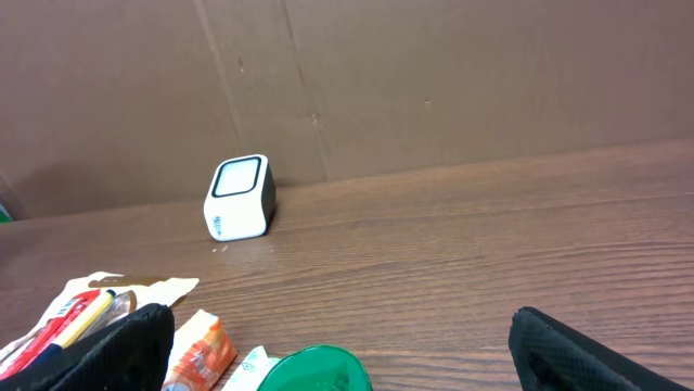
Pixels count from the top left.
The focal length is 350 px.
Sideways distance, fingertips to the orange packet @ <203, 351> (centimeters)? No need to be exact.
left: 12
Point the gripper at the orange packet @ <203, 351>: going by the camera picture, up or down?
down
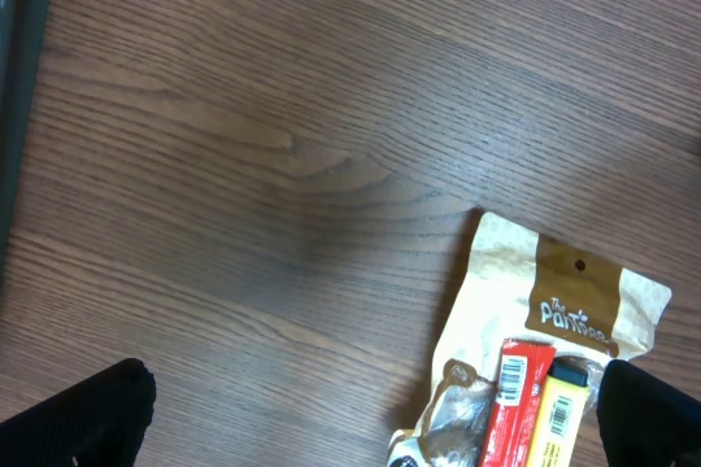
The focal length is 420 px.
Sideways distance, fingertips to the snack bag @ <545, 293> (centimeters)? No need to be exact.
right: 11
